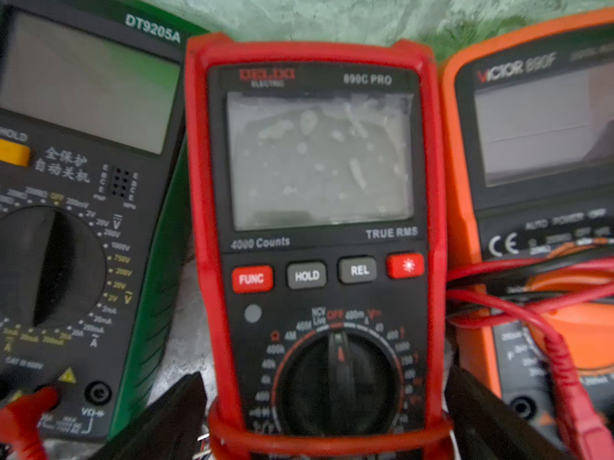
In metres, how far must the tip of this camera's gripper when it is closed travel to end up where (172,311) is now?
0.08

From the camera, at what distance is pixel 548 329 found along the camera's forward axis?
7.7cm

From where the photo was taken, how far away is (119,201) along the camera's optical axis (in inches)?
4.10

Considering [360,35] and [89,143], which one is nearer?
[89,143]

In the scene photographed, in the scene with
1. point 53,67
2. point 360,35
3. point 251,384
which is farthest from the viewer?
point 360,35

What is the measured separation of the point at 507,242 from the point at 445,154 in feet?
0.12

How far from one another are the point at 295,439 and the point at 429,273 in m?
0.06

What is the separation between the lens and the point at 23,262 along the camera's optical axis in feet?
0.33

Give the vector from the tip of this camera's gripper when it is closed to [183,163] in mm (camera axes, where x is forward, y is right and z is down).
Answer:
(13, -56, -77)

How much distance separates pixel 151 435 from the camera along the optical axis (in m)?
0.07

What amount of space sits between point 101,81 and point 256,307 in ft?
0.33

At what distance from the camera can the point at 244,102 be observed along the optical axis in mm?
74

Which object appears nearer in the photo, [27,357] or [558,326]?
[558,326]

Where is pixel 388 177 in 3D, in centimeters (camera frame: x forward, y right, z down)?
(7.6, 2.5, -1.4)

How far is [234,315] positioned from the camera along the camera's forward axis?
0.07m

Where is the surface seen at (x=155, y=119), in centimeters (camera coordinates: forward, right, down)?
(10.5, -5.8, -4.0)

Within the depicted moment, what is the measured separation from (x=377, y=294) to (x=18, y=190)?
0.433 feet

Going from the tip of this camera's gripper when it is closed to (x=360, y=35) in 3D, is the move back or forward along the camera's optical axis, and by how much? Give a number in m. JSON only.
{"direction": "forward", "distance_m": 0.031}

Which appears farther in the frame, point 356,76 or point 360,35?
point 360,35

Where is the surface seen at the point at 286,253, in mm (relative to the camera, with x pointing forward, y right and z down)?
(73, -6, 6)

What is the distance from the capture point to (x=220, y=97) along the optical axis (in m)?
0.07

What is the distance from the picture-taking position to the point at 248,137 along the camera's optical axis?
0.245ft

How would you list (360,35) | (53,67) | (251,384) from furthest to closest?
(360,35) → (53,67) → (251,384)

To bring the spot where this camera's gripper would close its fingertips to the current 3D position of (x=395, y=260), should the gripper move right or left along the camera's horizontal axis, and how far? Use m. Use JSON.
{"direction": "right", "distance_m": 0.019}

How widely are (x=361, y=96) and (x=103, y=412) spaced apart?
0.15 m

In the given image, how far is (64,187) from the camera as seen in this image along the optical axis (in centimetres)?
10.3

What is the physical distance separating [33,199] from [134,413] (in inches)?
3.59
